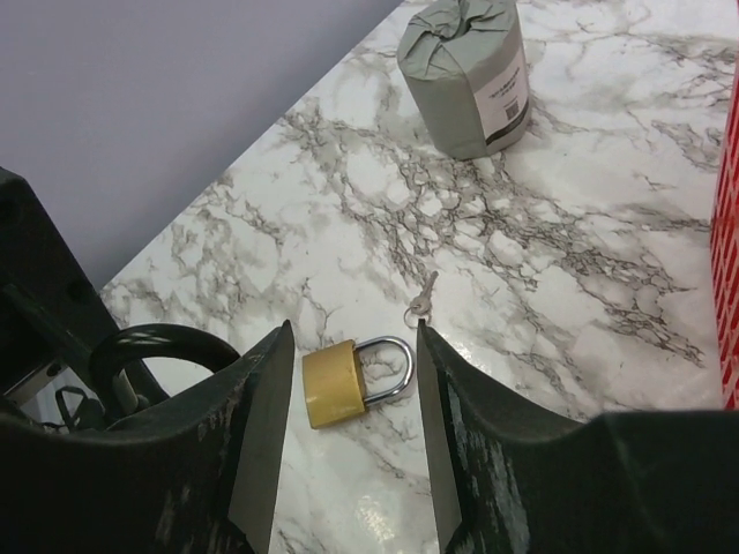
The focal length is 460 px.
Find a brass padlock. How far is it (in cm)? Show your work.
Position in the image: (335, 389)
Opposite edges: (344, 341), (368, 408)
Span in pixels = sqrt((368 - 344)^2 + (408 - 341)^2) = 71 px
True span: about 6.1 cm
Distance = focal length * true span / span in pixels = 460 * 6.1 / 71 = 39.5 cm
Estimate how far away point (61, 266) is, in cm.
15.1
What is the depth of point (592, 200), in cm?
38.6
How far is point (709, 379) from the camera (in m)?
0.296
